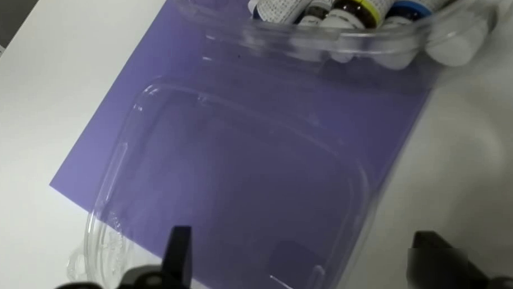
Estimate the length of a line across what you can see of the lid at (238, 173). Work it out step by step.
True size ≈ 12.2 cm
Endpoints: (209, 288), (258, 95)
Size in the image = √((258 − 209)² + (288 − 95)²) = 199 px
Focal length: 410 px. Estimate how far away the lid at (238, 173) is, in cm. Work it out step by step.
Distance from the camera = focal length × true size ÷ size in the image = 410 × 12.2 ÷ 199 = 25.1 cm
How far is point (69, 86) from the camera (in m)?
0.415
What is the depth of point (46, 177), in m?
0.363
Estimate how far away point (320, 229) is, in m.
0.196
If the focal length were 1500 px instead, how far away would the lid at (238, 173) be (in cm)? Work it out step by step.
Distance from the camera = focal length × true size ÷ size in the image = 1500 × 12.2 ÷ 199 = 92.0 cm
